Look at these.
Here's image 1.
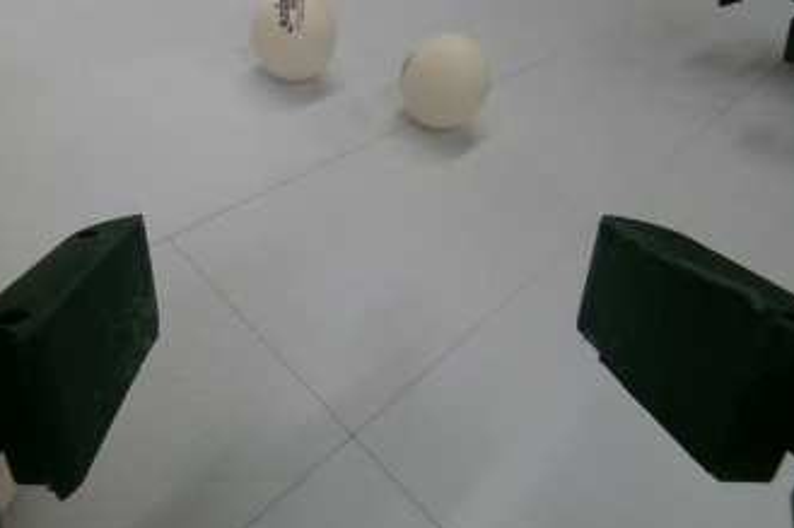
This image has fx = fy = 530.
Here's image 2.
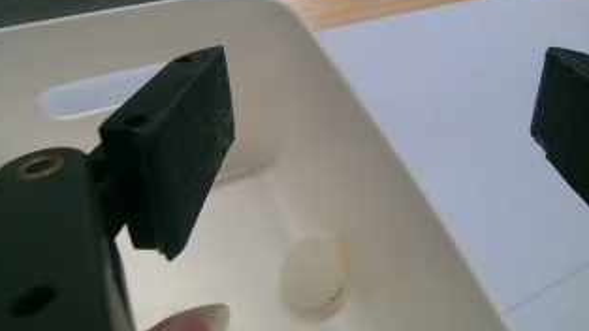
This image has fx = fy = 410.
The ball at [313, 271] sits 24.3 centimetres from the camera.
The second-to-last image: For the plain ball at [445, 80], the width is 3.8 centimetres.
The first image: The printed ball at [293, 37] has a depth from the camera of 22.5 centimetres.
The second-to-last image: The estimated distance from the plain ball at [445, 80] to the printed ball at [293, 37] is 6.8 centimetres.
